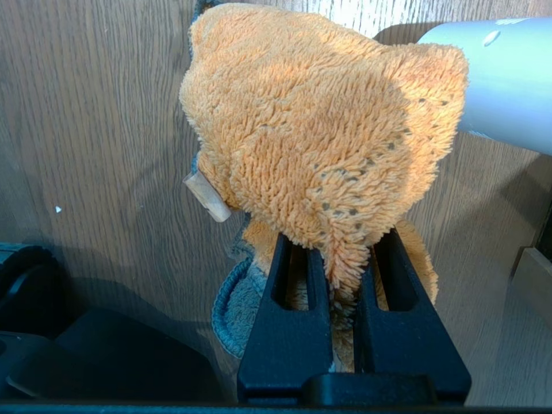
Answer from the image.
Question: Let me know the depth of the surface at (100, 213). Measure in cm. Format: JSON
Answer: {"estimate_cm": 46.2}

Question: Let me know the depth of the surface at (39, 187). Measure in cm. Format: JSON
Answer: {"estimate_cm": 45.7}

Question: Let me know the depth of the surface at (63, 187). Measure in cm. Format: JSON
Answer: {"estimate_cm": 45.3}

